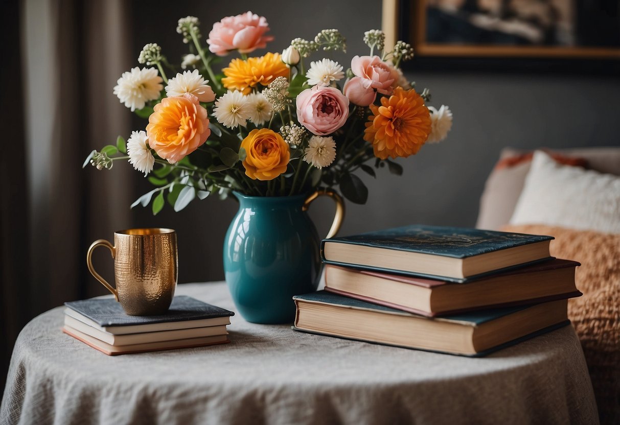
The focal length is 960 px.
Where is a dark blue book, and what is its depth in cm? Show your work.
Position in the image: (423, 328)
Opposite edges: (295, 319), (567, 324)
Apparent size = √((567 − 295)² + (324 − 319)²) = 272 px
True size ≈ 30.9 cm
Depth = focal length × true size ÷ apparent size = 960 × 30.9 ÷ 272 = 109.1 cm
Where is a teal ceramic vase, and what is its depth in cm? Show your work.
Position in the image: (273, 255)
Opposite edges: (252, 322), (292, 195)
Apparent size = √((292 − 252)² + (322 − 195)²) = 133 px
True size ≈ 16.3 cm
Depth = focal length × true size ÷ apparent size = 960 × 16.3 ÷ 133 = 117.7 cm
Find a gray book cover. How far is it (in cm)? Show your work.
Position in the image: (119, 317)
Opposite edges: (64, 303), (233, 312)
Apparent size = √((233 − 64)² + (312 − 303)²) = 169 px
True size ≈ 20.0 cm
Depth = focal length × true size ÷ apparent size = 960 × 20.0 ÷ 169 = 113.6 cm
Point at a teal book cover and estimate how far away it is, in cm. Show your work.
Position in the image: (440, 241)
Opposite edges: (325, 239), (550, 239)
Apparent size = 550 − 325 = 225 px
True size ≈ 26.9 cm
Depth = focal length × true size ÷ apparent size = 960 × 26.9 ÷ 225 = 114.8 cm
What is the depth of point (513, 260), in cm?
111.4
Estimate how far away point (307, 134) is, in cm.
113.4
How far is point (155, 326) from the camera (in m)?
1.088
